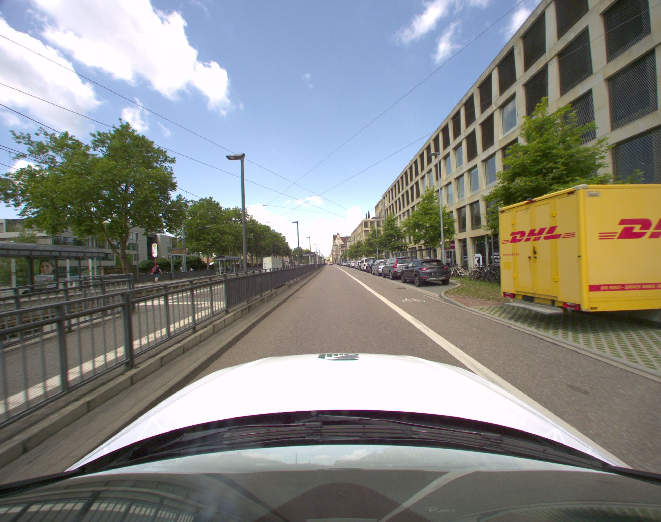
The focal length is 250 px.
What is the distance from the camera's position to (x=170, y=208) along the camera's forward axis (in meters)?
32.0

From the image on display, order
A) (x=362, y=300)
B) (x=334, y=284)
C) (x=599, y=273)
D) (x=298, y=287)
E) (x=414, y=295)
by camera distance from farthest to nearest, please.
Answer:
(x=334, y=284) → (x=298, y=287) → (x=414, y=295) → (x=362, y=300) → (x=599, y=273)

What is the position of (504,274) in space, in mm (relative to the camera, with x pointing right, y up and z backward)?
(4425, -398, -6473)

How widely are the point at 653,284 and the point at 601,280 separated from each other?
3.45ft

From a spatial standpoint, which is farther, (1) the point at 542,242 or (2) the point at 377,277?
(2) the point at 377,277

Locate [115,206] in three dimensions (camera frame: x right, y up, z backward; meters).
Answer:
(-25.19, 5.97, -28.33)

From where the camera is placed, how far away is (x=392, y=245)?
119ft

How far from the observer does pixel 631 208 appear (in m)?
4.66

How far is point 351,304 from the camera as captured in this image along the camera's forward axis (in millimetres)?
8246

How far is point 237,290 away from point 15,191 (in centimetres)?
3625

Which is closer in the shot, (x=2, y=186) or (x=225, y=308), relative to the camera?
(x=225, y=308)

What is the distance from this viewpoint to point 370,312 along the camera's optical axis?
6.88 meters

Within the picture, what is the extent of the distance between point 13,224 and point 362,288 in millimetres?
97325

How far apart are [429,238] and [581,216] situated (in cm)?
1912

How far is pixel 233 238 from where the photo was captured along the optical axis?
53397 millimetres

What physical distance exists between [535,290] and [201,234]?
181ft

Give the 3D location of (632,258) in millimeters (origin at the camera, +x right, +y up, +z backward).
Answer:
(5596, 26, -4654)

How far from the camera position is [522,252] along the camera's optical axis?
5.89m

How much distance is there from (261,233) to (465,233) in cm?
5610

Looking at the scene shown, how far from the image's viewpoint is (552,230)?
5128 millimetres

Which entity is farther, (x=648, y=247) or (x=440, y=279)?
(x=440, y=279)

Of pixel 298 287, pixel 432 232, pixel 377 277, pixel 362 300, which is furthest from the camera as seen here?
pixel 377 277

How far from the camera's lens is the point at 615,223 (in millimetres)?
4630
